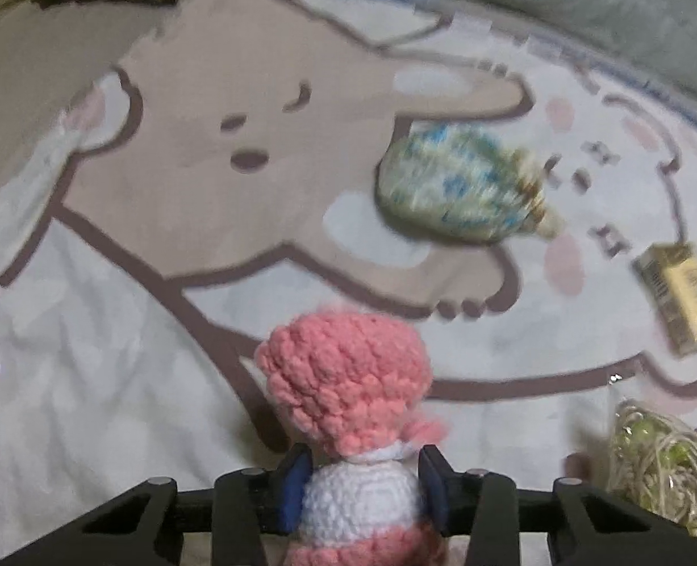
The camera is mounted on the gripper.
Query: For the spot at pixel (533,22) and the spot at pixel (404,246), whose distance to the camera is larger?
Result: The spot at pixel (533,22)
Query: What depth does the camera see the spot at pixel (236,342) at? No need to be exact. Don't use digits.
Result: One hundred ninety-seven millimetres
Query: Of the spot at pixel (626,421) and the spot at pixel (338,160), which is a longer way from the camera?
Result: The spot at pixel (338,160)
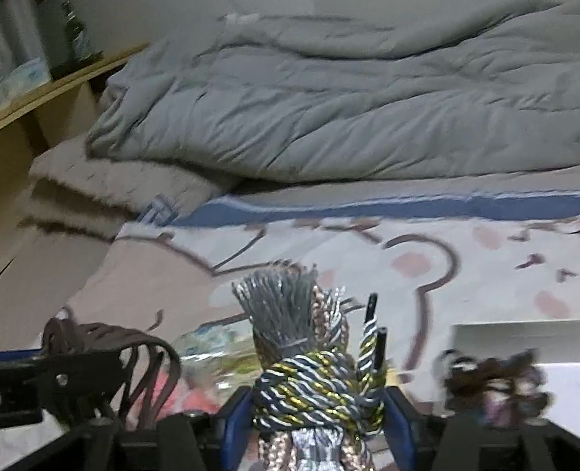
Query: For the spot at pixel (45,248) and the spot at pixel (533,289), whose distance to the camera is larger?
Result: The spot at pixel (45,248)
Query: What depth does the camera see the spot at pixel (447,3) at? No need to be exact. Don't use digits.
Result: Nine hundred sixty-two millimetres
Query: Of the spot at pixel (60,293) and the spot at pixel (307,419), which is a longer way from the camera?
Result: The spot at pixel (60,293)
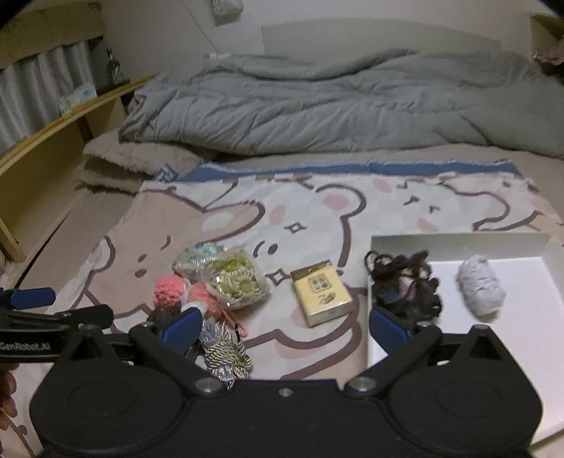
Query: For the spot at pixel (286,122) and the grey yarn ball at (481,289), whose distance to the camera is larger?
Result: The spot at pixel (286,122)
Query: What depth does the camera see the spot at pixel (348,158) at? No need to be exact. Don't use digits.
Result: Six hundred fifteen millimetres
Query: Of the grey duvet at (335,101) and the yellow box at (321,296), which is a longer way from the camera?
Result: The grey duvet
